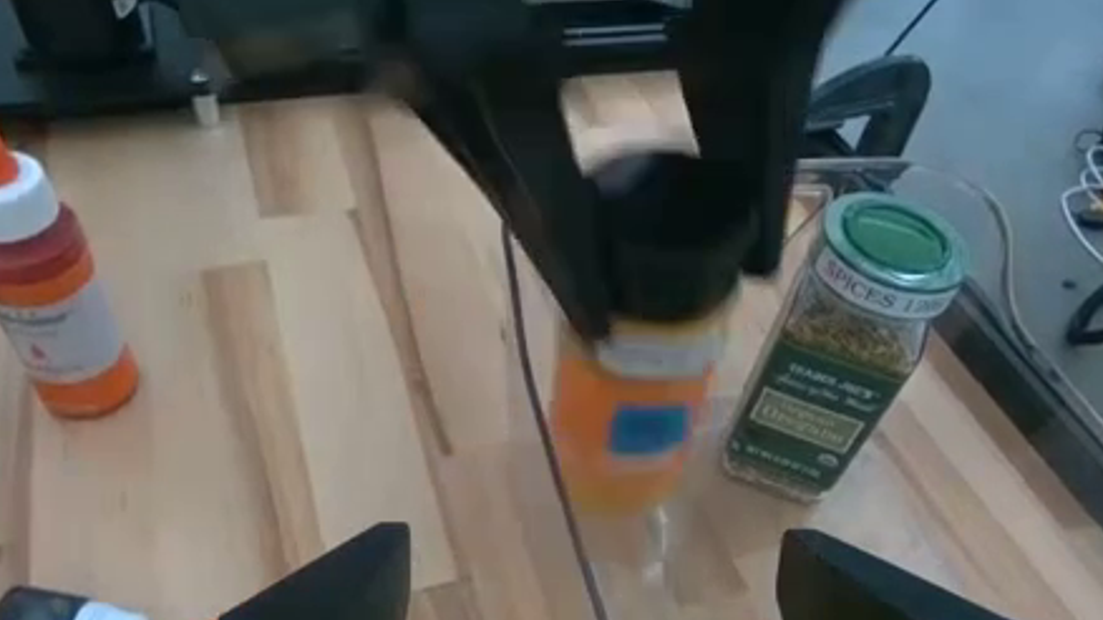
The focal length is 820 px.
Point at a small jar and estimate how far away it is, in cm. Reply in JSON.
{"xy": [630, 412], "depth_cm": 21.2}
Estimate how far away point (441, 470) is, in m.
0.307
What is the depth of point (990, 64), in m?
2.455
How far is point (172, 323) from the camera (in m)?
0.338
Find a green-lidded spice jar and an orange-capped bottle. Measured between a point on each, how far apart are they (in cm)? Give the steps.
Green-lidded spice jar: at (844, 336), depth ≈ 24.9 cm
Orange-capped bottle: at (39, 275), depth ≈ 25.3 cm
Offset in the image plane ≈ 25.0 cm
Depth offset = 25.3 − 24.9 = 0.4 cm
Total distance = √(offset in the image plane² + depth offset²) = √(25.0² + 0.4²) = 25.0 cm
